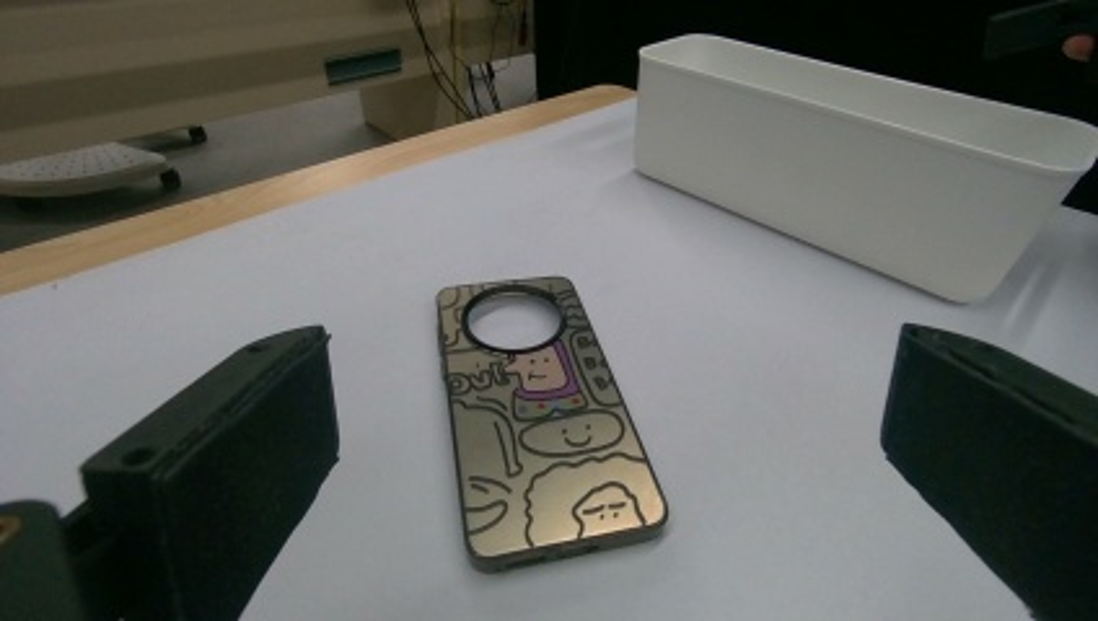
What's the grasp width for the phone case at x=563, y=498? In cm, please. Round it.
7
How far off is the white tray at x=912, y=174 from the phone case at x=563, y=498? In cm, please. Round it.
27
